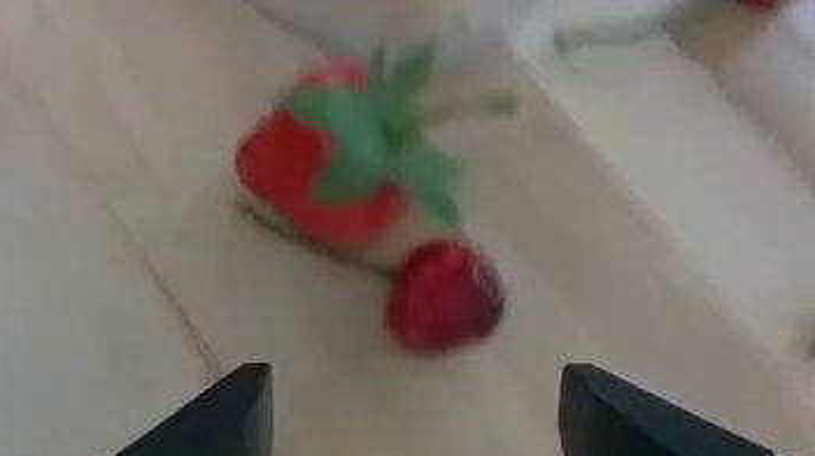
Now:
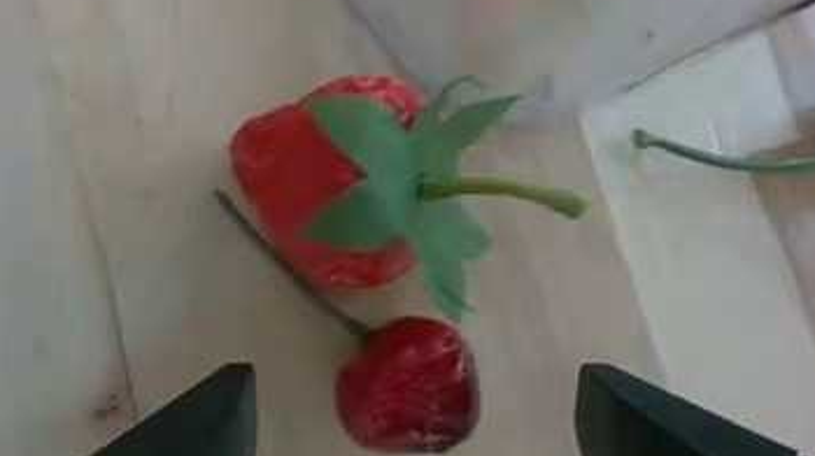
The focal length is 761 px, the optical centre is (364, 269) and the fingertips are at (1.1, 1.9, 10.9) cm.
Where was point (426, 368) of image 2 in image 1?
[447, 280]
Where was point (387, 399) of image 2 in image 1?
[424, 312]
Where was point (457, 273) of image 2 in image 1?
[445, 194]
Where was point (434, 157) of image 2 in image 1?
[390, 107]
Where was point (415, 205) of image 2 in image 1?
[389, 151]
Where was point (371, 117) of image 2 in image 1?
[330, 95]
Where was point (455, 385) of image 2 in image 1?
[475, 282]
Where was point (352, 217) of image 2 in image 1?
[343, 176]
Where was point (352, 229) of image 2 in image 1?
[347, 185]
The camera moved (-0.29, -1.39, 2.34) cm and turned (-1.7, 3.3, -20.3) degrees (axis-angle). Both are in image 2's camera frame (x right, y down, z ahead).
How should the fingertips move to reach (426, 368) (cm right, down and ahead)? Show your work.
Match in image 1: (447, 280)
Lens distortion: small
With the camera's turn undone = (447, 280) rotated by (1.7, -3.3, 20.3) degrees = (399, 278)
Disparity in y = 278 - 368 = -90 px
Pixels from centre = 278 - 269 = 9 px
Depth = (focal length × move down - pixels from centre × move ahead) / disparity = (761 × (-1.39) - 9 × 2.34) / (-90) = (-1057.79 - 21.06) / (-90) = -1078.85 / (-90) = 12.0 cm
Right of the camera = (x - centre x) × depth / focal length = (426 - 364) × 12.0 / 761 = 1.0 cm
Down from the camera = (y - centre y) × depth / focal length = (368 - 269) × 12.0 / 761 = 1.6 cm
From the fingertips = (right, down, depth) - fingertips = (1.0, 1.6, 12.0) - (1.1, 1.9, 10.9) = (-0.1, -0.3, 1.1) cm
Is that point where the fingertips would close? maybe
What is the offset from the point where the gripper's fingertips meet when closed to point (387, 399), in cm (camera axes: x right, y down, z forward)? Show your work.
Match in image 1: (424, 312)
Lens distortion: small
With the camera's turn undone = (424, 312) rotated by (1.7, -3.3, 20.3) degrees = (366, 300)
Disparity in y = 300 - 399 = -99 px
Pixels from centre = 300 - 269 = 31 px
Depth = (focal length × move down - pixels from centre × move ahead) / disparity = (761 × (-1.39) - 31 × 2.34) / (-99) = (-1057.79 - 72.54) / (-99) = -1130.33 / (-99) = 11.4 cm
Right of the camera = (x - centre x) × depth / focal length = (387 - 364) × 11.4 / 761 = 0.3 cm
Down from the camera = (y - centre y) × depth / focal length = (399 - 269) × 11.4 / 761 = 1.9 cm
From the fingertips = (right, down, depth) - fingertips = (0.3, 1.9, 11.4) - (1.1, 1.9, 10.9) = (-0.8, 0.0, 0.5) cm
Is that point where the fingertips would close? yes
